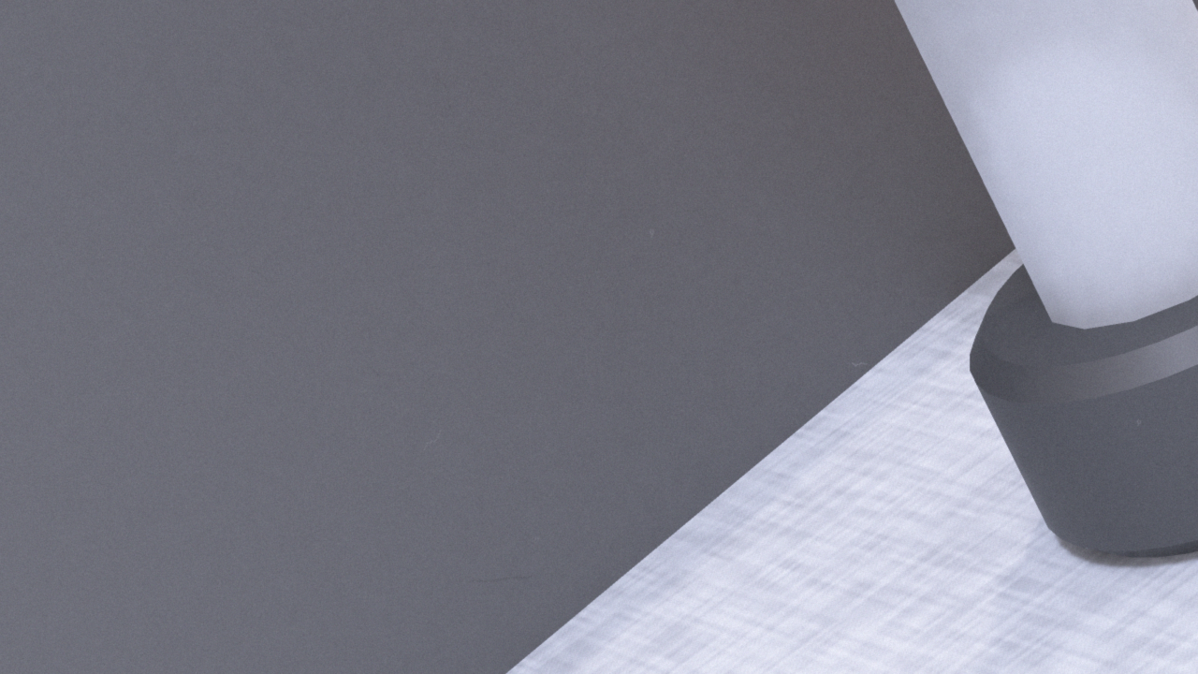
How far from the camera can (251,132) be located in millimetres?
812

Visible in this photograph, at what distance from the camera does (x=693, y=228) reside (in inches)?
33.95

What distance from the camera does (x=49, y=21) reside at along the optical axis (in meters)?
0.79

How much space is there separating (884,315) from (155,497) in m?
0.15

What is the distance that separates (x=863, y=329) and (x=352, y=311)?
0.10 meters

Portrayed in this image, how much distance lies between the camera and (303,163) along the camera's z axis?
81.7cm

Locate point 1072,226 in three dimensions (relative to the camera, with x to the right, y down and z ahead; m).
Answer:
(0.071, -0.017, 0.755)

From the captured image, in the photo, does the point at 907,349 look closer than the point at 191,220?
No

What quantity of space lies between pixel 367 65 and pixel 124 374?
67 millimetres

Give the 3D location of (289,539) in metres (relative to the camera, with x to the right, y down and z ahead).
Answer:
(-0.050, 0.033, 0.818)

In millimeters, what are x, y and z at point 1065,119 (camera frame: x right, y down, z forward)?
(69, -32, 746)

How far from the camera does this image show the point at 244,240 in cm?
81.1

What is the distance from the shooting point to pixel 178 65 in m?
0.80

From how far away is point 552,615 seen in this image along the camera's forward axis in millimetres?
848

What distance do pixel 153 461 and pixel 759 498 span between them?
4.44 inches

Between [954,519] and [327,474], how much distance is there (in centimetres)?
10.2

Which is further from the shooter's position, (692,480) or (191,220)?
(692,480)

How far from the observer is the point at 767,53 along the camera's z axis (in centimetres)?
87.0

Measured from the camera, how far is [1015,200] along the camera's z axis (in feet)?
2.49

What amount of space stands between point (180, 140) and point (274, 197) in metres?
0.02
